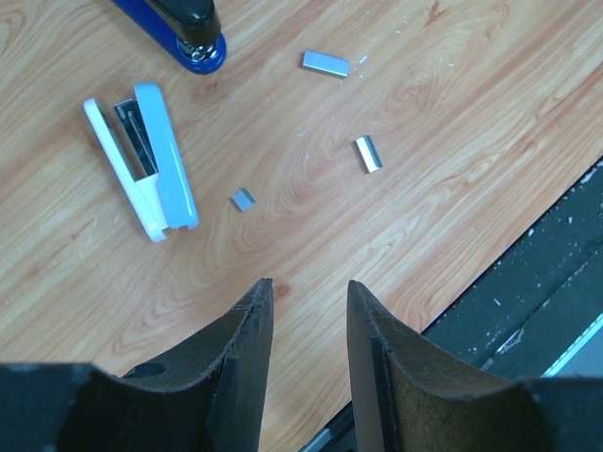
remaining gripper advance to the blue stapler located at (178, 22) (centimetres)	17
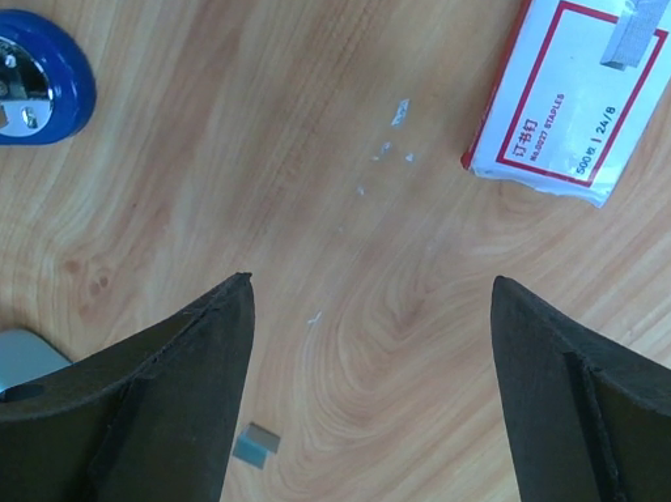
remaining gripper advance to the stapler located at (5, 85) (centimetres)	4
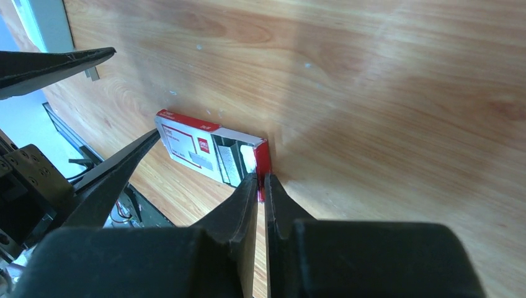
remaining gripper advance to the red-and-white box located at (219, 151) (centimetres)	2
